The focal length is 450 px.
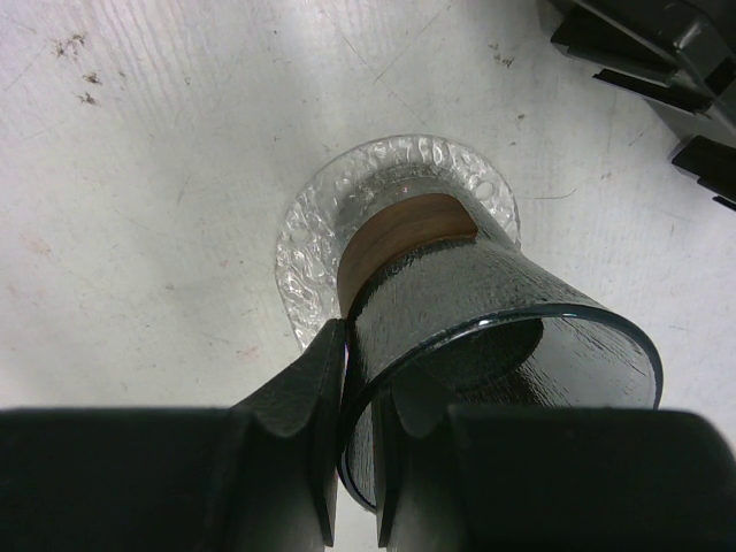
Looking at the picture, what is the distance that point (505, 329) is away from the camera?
0.534 feet

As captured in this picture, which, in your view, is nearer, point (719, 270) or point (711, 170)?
point (711, 170)

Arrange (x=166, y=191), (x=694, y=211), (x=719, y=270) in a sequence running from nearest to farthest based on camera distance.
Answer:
(x=166, y=191)
(x=694, y=211)
(x=719, y=270)

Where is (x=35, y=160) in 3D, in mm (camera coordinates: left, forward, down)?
(121, 164, -42)

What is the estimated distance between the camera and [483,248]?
4.78 inches

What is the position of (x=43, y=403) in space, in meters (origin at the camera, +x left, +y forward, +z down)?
(0.163, 0.226, 0.065)

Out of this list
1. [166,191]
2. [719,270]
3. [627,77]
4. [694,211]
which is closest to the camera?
[627,77]

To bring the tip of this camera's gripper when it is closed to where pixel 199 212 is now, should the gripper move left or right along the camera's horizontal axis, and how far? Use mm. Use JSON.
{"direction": "left", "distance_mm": 66}

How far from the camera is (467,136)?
0.188 metres

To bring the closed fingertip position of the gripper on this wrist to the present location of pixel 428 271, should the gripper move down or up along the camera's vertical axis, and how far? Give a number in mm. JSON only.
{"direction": "up", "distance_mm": 19}

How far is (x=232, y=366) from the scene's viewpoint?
0.769ft

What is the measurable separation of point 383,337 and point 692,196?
210 millimetres

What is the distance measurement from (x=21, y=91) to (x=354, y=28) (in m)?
0.116

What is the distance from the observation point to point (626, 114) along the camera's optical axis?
19.5 cm

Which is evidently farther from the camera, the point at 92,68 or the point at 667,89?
the point at 92,68

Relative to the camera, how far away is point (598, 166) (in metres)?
0.207

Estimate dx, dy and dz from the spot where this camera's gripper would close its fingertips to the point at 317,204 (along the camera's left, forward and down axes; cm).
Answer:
(1.7, 4.3, -4.9)

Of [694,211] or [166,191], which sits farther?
[694,211]

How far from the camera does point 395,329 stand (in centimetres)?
10.2

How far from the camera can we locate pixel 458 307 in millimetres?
96

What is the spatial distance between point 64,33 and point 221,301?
0.382ft

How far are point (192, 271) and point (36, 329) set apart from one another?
0.077 metres

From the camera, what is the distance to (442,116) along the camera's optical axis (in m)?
0.182

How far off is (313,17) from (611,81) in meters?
0.103

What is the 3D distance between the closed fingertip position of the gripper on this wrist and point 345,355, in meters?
0.029

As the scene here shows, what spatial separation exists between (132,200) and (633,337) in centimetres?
17.6

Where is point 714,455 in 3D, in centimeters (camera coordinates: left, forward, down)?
(-2.5, 3.2, 1.3)
